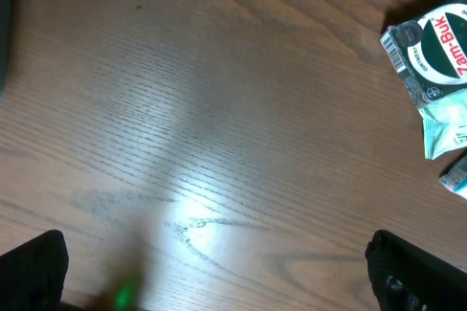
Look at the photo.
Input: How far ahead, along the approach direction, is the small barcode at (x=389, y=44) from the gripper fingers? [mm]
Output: approx. 168 mm
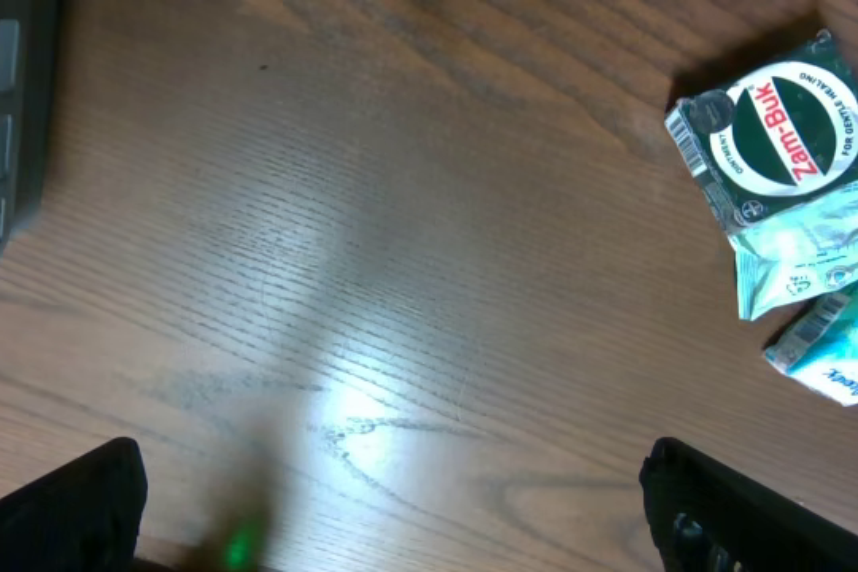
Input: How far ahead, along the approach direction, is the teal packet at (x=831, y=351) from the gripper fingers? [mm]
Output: approx. 147 mm
